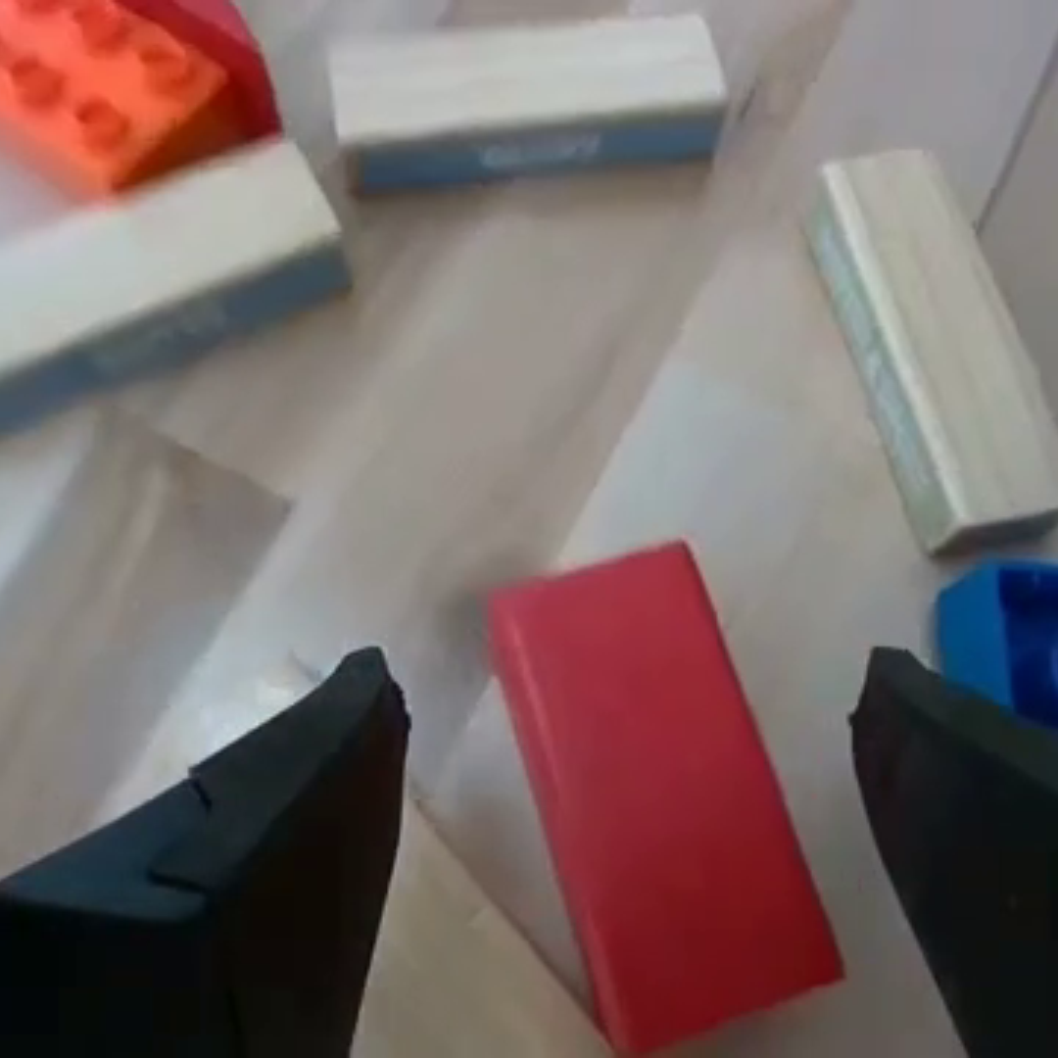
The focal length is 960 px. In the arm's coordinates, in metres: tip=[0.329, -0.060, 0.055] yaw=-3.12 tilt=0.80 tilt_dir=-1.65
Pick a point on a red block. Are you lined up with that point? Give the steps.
Red block: pixel (653, 792)
Spot straight below the gripper: (607, 731)
Error right in the image: about 0.006 m
Error up in the image: about -0.007 m
Image right, in the arm's axes = (cos(yaw), sin(yaw)) = (cos(-3.12), sin(-3.12)) = (-1.000, -0.022)
Image up, in the arm's axes = (-sin(yaw), cos(yaw)) = (0.022, -1.000)
Move = error right * image right + error up * image up = 0.006 * (-1.000, -0.022) + (-0.007) * (0.022, -1.000) = (-0.006, 0.007) m
New position = tip + move = (0.329, -0.060) + (-0.006, 0.007) = (0.323, -0.053) m
Length of the move = sqrt((-0.006)^2 + 0.007^2) = 0.009 m
Lined up (within 0.02 m)? 0.009 < 0.02, so yes
